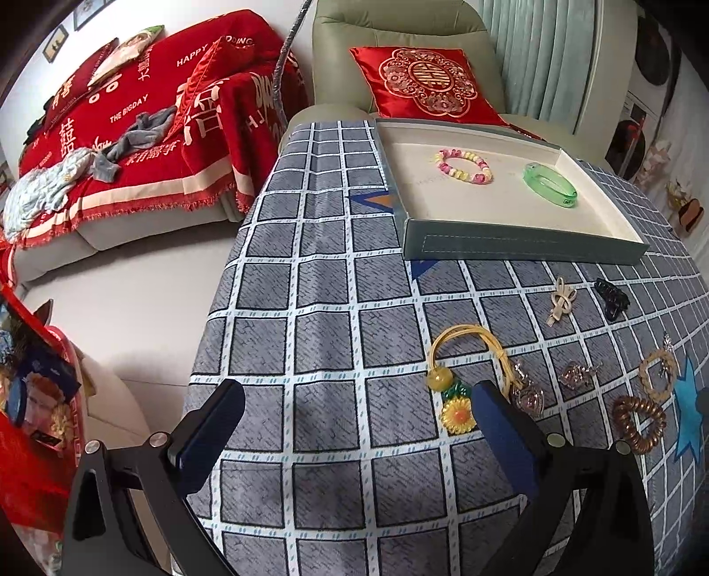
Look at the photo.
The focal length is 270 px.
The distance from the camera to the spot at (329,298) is 17 cm.
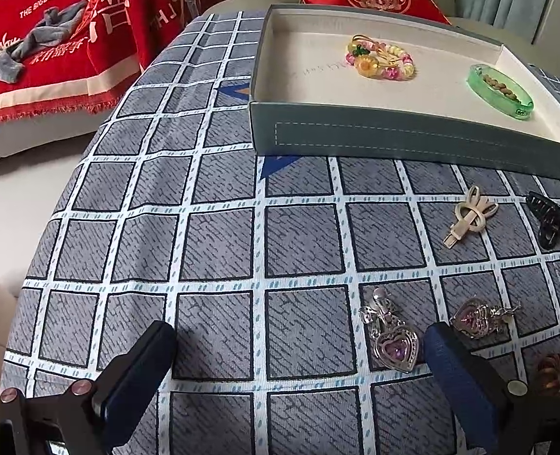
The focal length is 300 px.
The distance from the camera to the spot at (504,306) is 11 cm.
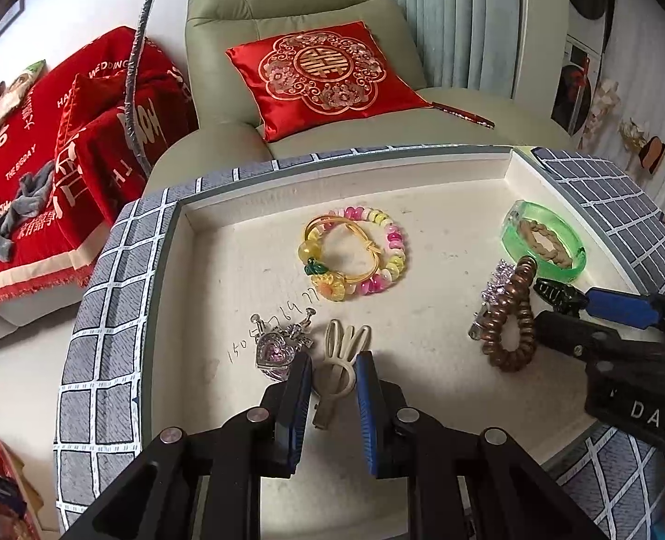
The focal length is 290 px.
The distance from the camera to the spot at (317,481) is 10 cm.
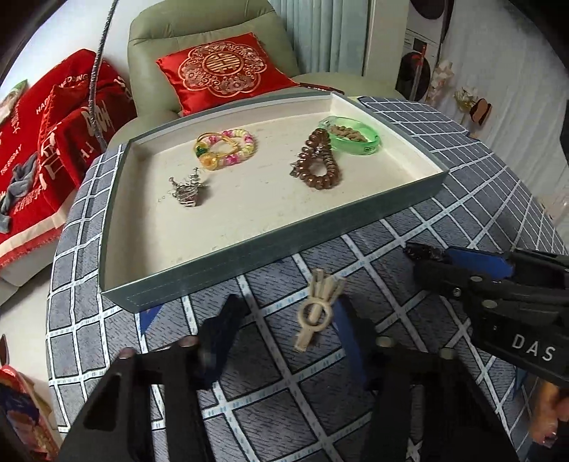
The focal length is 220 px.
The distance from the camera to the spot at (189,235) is 15 cm.
